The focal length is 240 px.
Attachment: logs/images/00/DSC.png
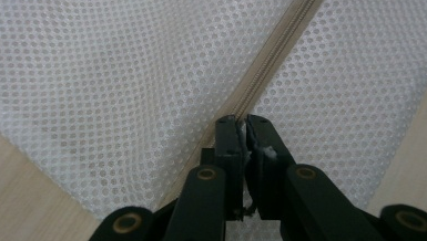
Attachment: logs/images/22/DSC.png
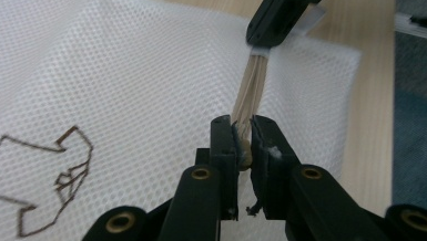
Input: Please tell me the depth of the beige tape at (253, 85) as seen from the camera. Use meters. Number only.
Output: 0.166
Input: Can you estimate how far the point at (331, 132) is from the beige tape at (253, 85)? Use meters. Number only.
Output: 0.059
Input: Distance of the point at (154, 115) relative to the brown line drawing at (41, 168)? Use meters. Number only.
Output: 0.074
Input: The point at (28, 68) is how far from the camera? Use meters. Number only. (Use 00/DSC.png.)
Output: 0.109
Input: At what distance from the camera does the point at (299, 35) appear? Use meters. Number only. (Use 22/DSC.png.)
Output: 0.180
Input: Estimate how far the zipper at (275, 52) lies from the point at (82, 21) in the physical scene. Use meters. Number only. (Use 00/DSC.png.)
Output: 0.095
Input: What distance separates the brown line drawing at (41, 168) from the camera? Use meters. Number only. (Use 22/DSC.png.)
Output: 0.148
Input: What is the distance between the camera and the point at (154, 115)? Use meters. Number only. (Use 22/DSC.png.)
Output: 0.162
